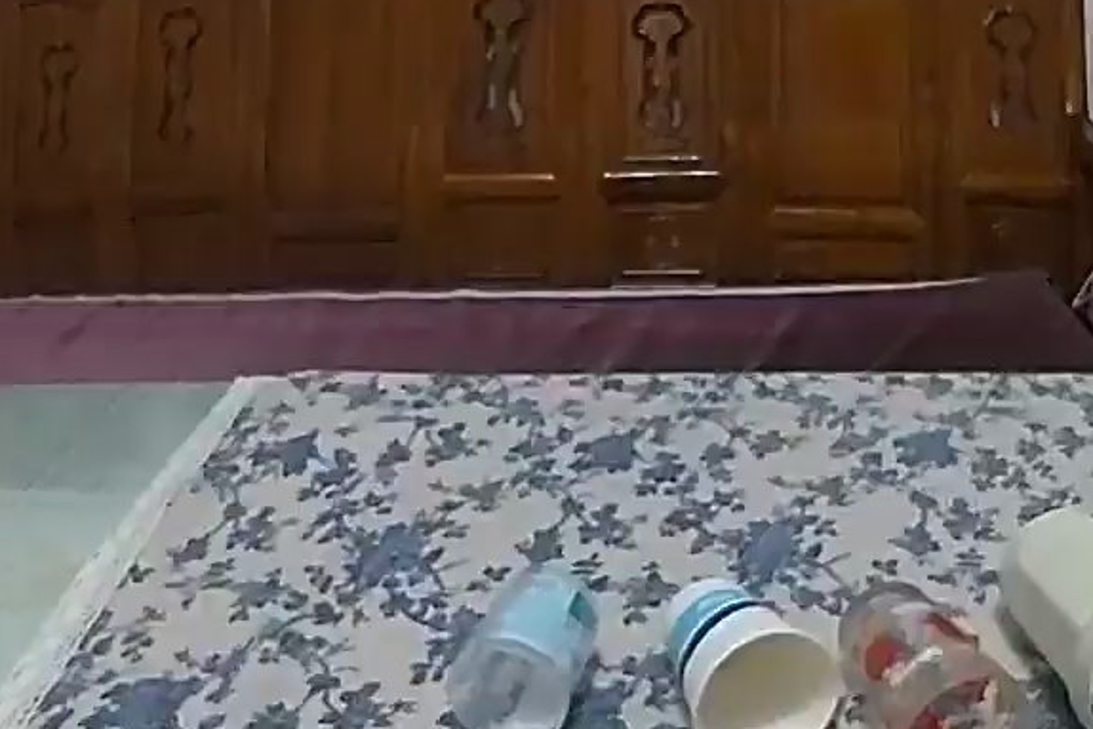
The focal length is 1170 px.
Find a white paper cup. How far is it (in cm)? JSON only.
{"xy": [762, 688], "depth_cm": 53.2}
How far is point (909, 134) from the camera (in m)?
1.59
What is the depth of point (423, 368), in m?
1.31
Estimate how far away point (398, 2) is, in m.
1.55
